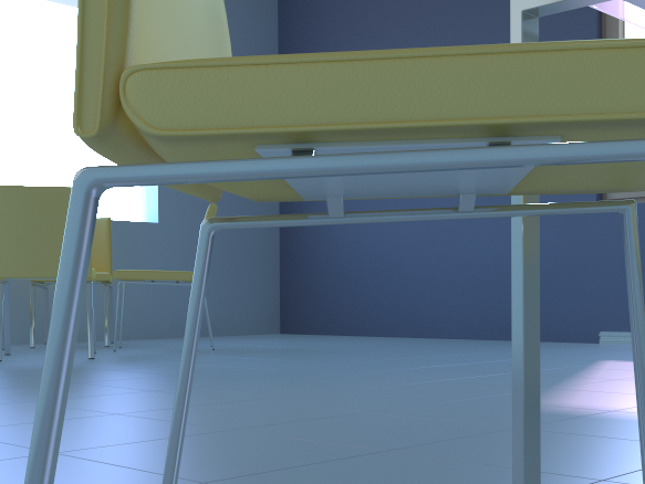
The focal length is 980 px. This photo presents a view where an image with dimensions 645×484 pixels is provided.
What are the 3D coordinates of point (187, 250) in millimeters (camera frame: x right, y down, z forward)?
(-845, 56, 6271)

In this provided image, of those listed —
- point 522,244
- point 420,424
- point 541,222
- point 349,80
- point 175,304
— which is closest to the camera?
point 349,80

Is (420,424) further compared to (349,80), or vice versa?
(420,424)

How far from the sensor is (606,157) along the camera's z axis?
0.51m

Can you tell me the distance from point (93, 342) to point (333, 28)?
3.18 metres

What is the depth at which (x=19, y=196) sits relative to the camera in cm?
401

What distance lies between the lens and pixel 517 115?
519 millimetres

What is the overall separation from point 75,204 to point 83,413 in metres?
1.66

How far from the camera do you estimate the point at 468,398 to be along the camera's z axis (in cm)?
232

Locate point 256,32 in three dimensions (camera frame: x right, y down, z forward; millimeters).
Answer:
(-438, -1400, 6748)

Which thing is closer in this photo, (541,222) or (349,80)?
(349,80)

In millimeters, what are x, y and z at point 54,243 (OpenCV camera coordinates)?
(-1075, 11, 4063)

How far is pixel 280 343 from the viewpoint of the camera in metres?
5.36

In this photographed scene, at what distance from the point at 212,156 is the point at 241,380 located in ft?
7.70

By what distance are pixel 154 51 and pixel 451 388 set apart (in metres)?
2.04

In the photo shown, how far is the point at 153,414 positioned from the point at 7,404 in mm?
445

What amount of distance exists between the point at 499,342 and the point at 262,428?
3.60m

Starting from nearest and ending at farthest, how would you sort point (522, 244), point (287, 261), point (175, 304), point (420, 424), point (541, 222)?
point (522, 244) < point (420, 424) < point (541, 222) < point (175, 304) < point (287, 261)

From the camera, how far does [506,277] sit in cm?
540

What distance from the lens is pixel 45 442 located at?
1.75ft

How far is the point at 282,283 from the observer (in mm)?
6762

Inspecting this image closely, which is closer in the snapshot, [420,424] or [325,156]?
[325,156]

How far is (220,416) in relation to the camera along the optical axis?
2032 mm
